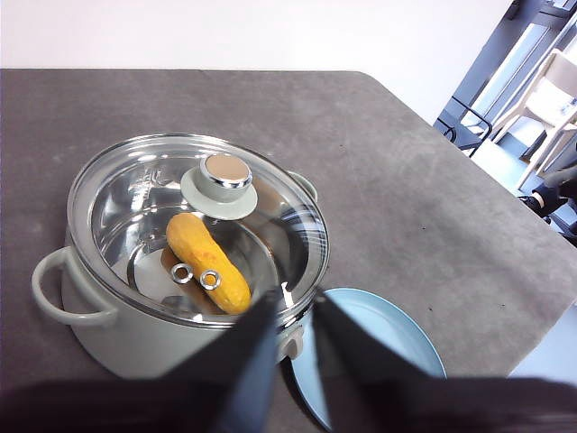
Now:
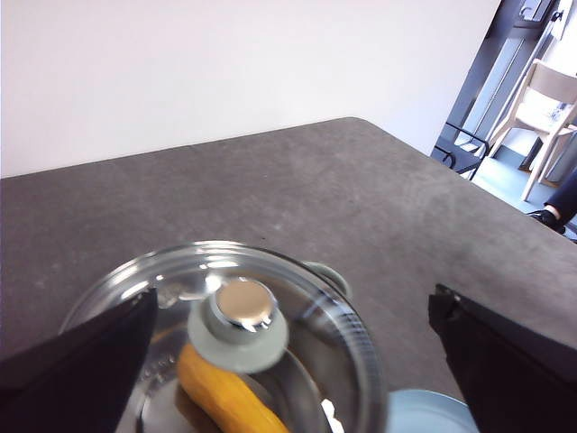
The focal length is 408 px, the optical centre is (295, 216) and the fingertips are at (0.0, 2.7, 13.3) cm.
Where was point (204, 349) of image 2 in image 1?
[191, 199]
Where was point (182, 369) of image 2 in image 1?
[171, 229]
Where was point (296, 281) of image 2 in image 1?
[272, 180]
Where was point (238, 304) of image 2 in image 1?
[221, 170]
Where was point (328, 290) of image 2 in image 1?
[298, 190]
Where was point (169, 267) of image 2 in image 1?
[172, 150]
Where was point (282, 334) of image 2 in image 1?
[253, 201]
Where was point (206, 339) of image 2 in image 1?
[194, 193]
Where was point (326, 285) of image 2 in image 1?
[297, 187]
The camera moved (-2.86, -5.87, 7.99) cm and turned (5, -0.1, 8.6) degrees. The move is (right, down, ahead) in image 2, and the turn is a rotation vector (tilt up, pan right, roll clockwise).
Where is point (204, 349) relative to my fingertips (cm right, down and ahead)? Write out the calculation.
Same point in image 1: (191, 199)
Lens distortion: small
With the camera's turn undone = (191, 199) rotated by (-5, 0.1, -8.6) degrees = (193, 250)
Shift in y = 250 - 349 = -99 px
Pixels from centre = 250 - 216 = 34 px
Depth = (focal length * move down - pixels from centre * move ahead) / shift = (408 * (-5.87) - 34 * 7.99) / (-99) = (-2394.96 - 271.66) / (-99) = -2666.62 / (-99) = 26.9 cm
Right of the camera = (x - centre x) * depth / focal length = (204 - 295) * 26.9 / 408 = -6.0 cm
Down from the camera = (y - centre y) * depth / focal length = (349 - 216) * 26.9 / 408 = 8.8 cm
Offset = (right, down, depth) - fingertips = (-6.0, 8.8, 26.9) - (0.0, 2.7, 13.3) = (-6.0, 6.1, 13.6) cm
Between the fingers? no
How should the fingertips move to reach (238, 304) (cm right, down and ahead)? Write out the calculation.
Same point in image 1: (221, 170)
Lens distortion: small
With the camera's turn undone = (221, 170) rotated by (-5, 0.1, -8.6) degrees = (219, 217)
Shift in y = 217 - 304 = -87 px
Pixels from centre = 217 - 216 = 1 px
Depth = (focal length * move down - pixels from centre * move ahead) / shift = (408 * (-5.87) - 1 * 7.99) / (-87) = (-2394.96 - 7.99) / (-87) = -2402.95 / (-87) = 27.6 cm
Right of the camera = (x - centre x) * depth / focal length = (238 - 295) * 27.6 / 408 = -3.9 cm
Down from the camera = (y - centre y) * depth / focal length = (304 - 216) * 27.6 / 408 = 6.0 cm
Offset = (right, down, depth) - fingertips = (-3.9, 6.0, 27.6) - (0.0, 2.7, 13.3) = (-3.9, 3.3, 14.3) cm
Between the fingers? no
